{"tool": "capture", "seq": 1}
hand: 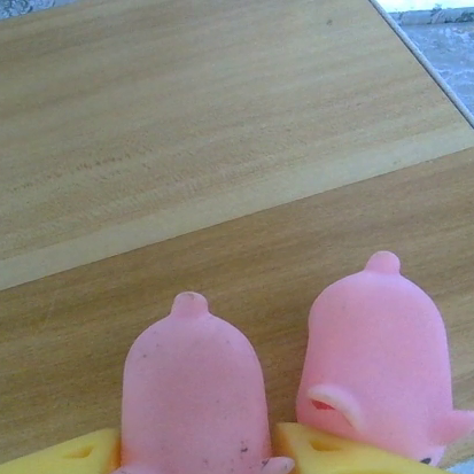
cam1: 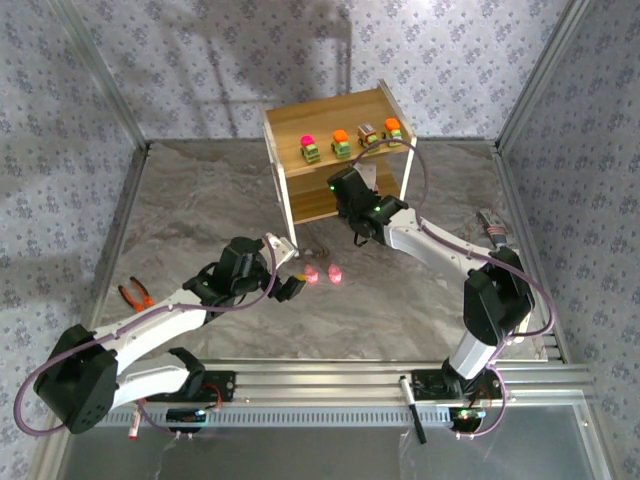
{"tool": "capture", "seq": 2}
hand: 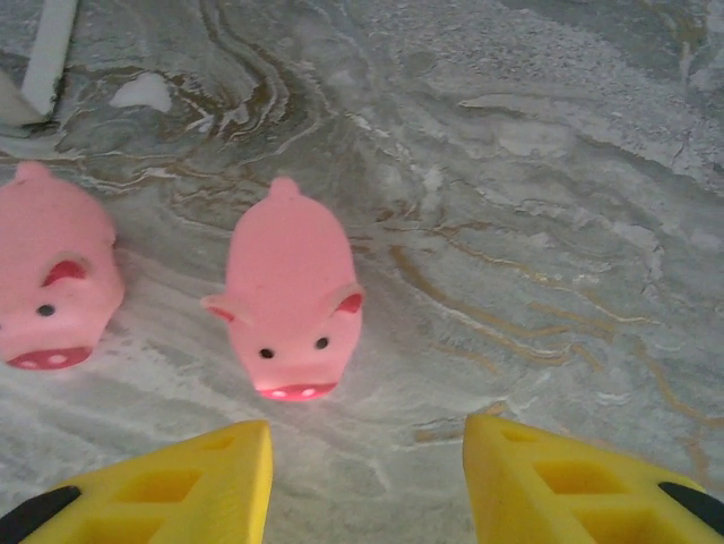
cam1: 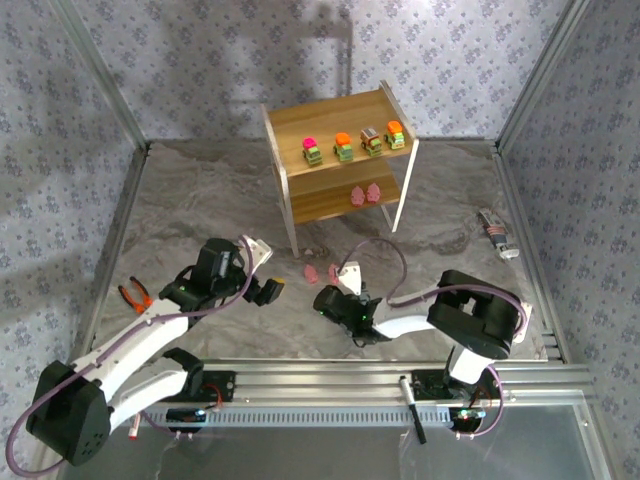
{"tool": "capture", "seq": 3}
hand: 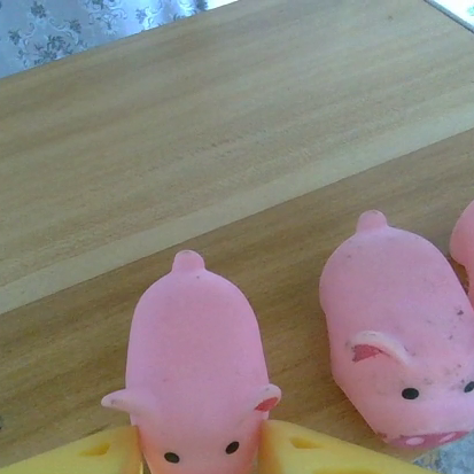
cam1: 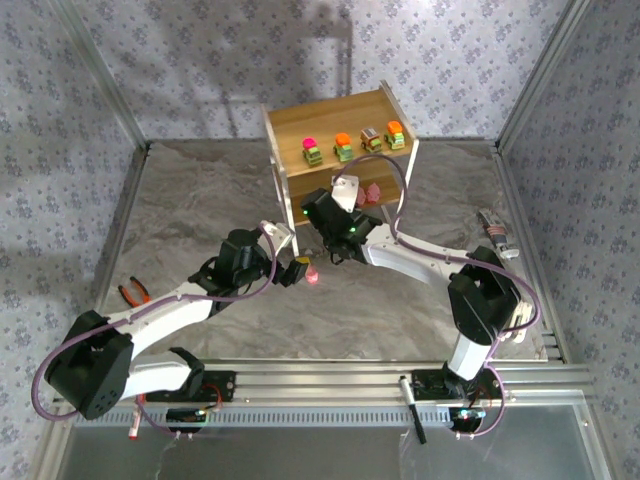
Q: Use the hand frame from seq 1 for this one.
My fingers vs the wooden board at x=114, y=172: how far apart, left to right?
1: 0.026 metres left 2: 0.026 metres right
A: 1
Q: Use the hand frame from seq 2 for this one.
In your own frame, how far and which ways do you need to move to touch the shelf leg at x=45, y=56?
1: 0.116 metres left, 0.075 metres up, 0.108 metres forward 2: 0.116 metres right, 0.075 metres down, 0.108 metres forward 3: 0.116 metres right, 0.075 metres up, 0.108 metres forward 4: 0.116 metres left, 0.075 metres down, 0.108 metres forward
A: 1
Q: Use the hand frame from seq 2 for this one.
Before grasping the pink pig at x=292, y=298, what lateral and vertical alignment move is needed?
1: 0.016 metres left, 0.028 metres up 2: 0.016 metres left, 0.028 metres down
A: 1
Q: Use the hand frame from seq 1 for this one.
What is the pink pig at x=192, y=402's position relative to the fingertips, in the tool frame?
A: 0.002 metres left, 0.015 metres up, 0.004 metres back
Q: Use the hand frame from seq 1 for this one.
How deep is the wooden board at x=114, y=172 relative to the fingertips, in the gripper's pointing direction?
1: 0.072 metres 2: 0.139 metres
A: 1
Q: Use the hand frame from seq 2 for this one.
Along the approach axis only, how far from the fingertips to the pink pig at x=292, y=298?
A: 0.010 metres
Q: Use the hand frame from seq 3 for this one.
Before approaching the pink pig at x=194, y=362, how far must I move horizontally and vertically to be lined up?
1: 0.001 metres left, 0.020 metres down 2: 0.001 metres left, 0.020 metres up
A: 2
